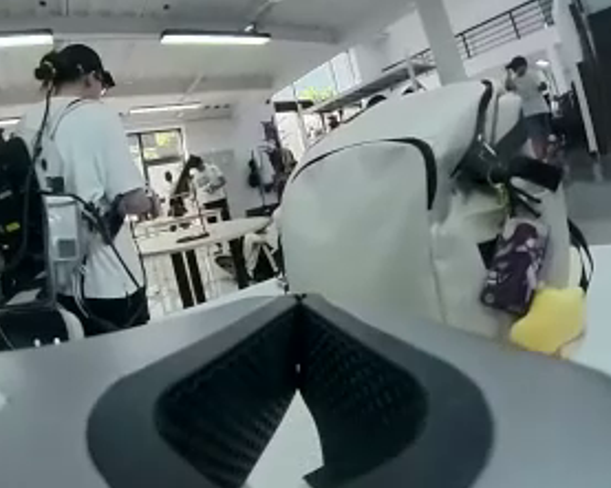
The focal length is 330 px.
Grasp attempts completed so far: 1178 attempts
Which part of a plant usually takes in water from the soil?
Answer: The roots
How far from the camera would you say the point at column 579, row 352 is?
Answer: 0.29 metres.
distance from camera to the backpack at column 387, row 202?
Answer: 0.33 metres.
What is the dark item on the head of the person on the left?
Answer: It is a cap.
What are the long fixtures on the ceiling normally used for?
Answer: They are used to light up the room.
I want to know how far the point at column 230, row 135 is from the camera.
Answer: 4.71 metres.
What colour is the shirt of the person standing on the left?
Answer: White
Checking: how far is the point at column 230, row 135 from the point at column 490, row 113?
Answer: 4.82 metres.
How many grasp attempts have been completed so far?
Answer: So far, 1178 grasp attempts have been completed.
